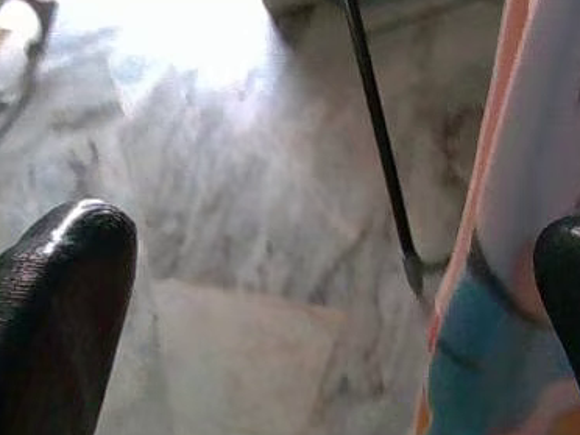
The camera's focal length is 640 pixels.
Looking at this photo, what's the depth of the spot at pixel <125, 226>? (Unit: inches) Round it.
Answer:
About 4 inches.
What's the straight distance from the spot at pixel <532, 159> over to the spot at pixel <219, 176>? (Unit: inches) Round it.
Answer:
About 41 inches.
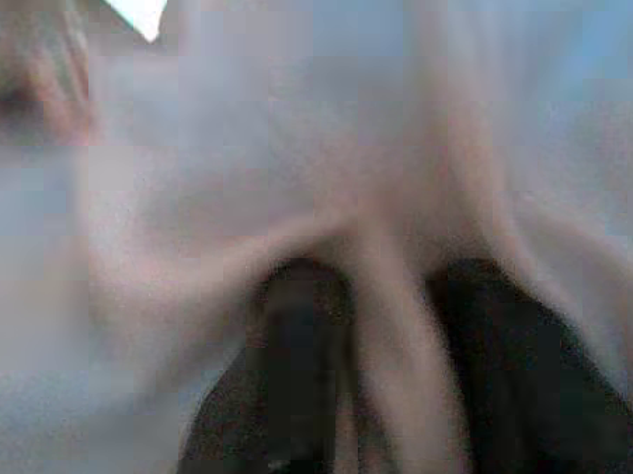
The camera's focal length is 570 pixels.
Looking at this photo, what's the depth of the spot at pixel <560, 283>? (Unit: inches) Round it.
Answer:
About 3 inches.
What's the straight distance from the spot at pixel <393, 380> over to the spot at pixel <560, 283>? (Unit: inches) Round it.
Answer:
About 1 inch.
